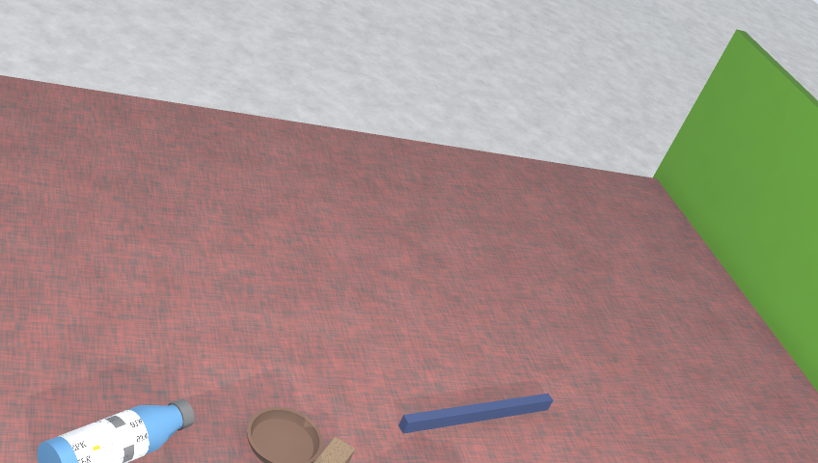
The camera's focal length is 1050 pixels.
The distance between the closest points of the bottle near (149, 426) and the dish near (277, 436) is 6 centimeters.
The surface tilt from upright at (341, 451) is 90°.
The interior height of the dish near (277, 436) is 1 centimeter.
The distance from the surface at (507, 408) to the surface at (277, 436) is 30 centimeters.
